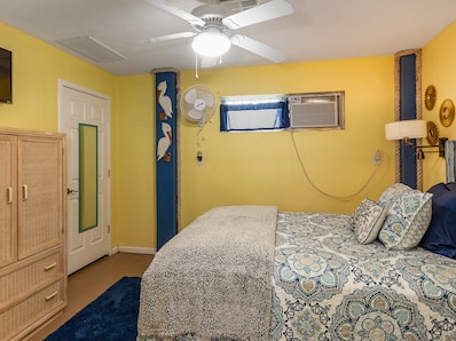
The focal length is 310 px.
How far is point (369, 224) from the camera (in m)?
1.916
